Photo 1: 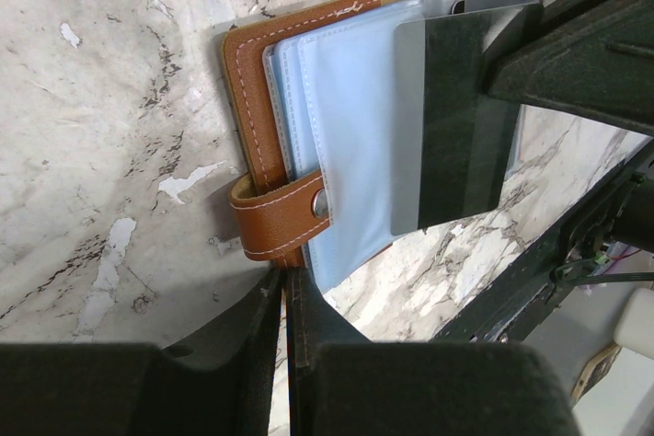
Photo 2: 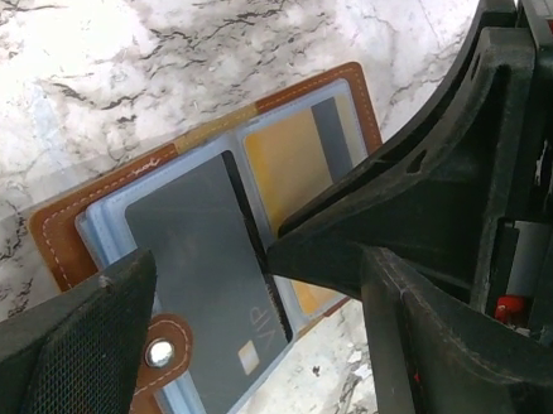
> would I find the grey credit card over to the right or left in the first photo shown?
Right.
